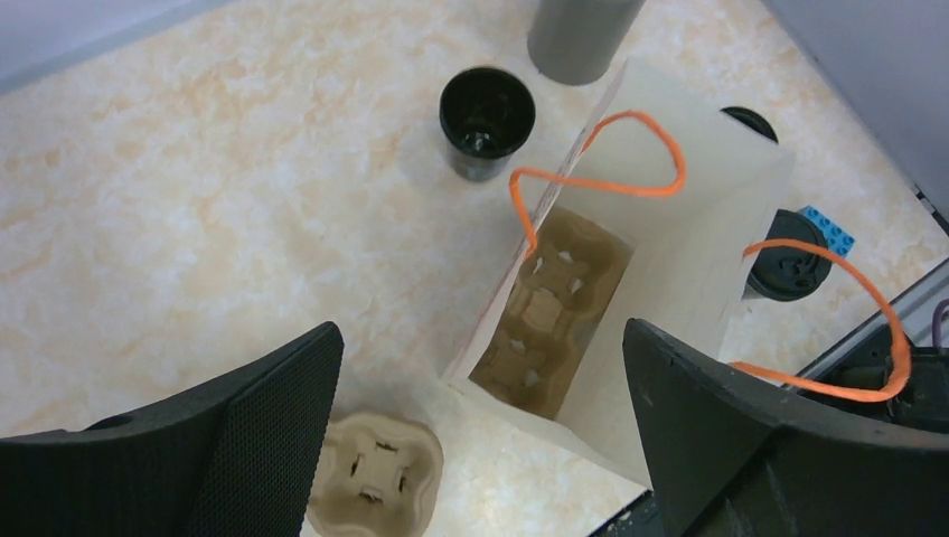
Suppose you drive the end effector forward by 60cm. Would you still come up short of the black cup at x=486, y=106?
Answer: No
